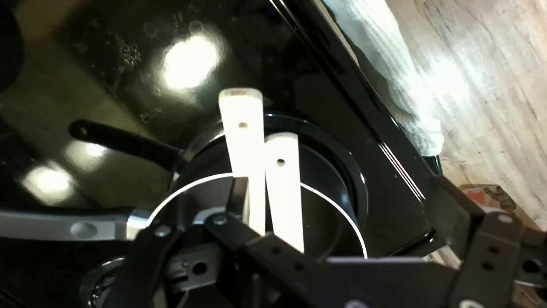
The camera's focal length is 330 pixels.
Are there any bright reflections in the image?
Yes, several bright glare spots
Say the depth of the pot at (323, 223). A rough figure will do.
Roughly 38 centimetres
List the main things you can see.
Black pan, two pale handles, glossy black stovetop, white cloth, wood-look floor, gripper
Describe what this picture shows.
A black gripper is over a dark pan on a glossy black stovetop, with two pale handles with holes in their ends sticking up, and a white cloth hanging beside a wood-look floor.
